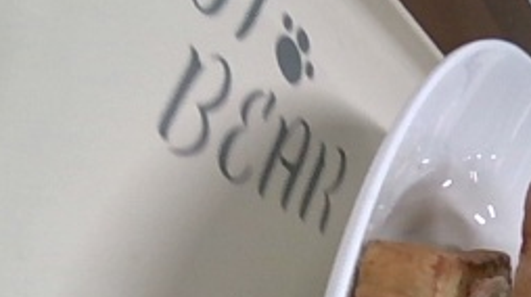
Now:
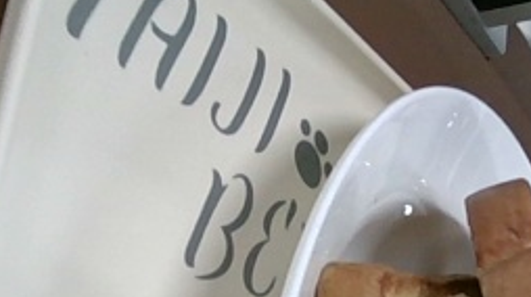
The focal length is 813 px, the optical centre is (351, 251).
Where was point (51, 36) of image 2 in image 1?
out of view
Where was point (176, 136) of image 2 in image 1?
[154, 7]
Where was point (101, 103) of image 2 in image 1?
out of view
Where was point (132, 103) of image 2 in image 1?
out of view
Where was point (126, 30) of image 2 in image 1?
out of view
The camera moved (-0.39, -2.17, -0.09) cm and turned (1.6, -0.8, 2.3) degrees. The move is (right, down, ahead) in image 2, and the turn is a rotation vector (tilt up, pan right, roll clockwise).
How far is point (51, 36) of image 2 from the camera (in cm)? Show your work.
Match in image 1: out of view, so can't triangulate
Depth ≈ 15.4 cm
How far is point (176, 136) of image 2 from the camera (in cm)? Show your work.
Match in image 1: (154, 7)
Lens distortion: small
With the camera's turn undone = (154, 7) rotated by (-1.6, 0.8, -2.3) degrees = (158, 40)
Shift in y = 40 − 136 = -96 px
Pixels from centre = 40 − 251 = -211 px
Depth = (focal length × move down − pixels from centre × move ahead) ÷ shift = (813 × (-2.17) − (-211) × (-0.09)) ÷ (-96) = (-1764.21 − 18.99) ÷ (-96) = -1783.2 ÷ (-96) = 18.6 cm
